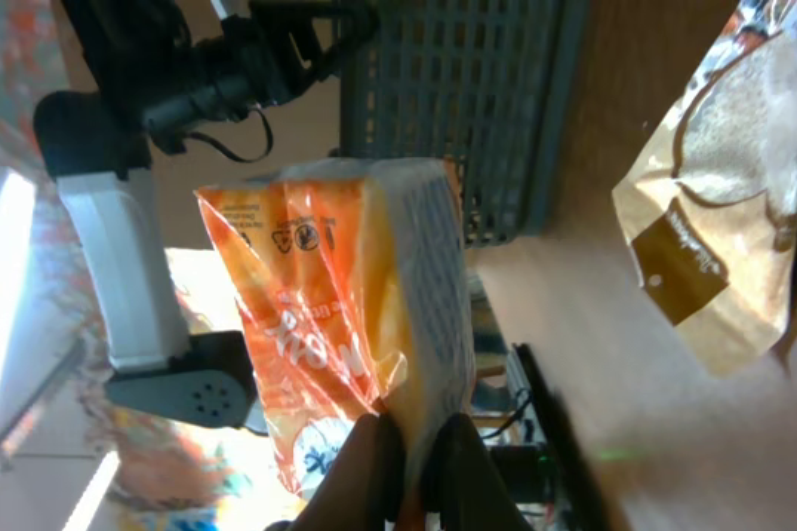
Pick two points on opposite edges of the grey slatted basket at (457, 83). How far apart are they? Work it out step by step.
True size: about 26.9 cm
Edge pixels: (341, 123), (562, 123)
Apparent size = 562 - 341 = 221 px
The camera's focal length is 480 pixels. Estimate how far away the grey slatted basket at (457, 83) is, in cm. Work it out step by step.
Distance from the camera = focal length * true size / apparent size = 480 * 26.9 / 221 = 58.4 cm
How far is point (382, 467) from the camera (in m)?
0.075
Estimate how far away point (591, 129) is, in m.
0.522
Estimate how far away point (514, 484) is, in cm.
52.5
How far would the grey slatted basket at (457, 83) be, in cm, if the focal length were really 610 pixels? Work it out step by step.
Distance from the camera = focal length * true size / apparent size = 610 * 26.9 / 221 = 74.2 cm
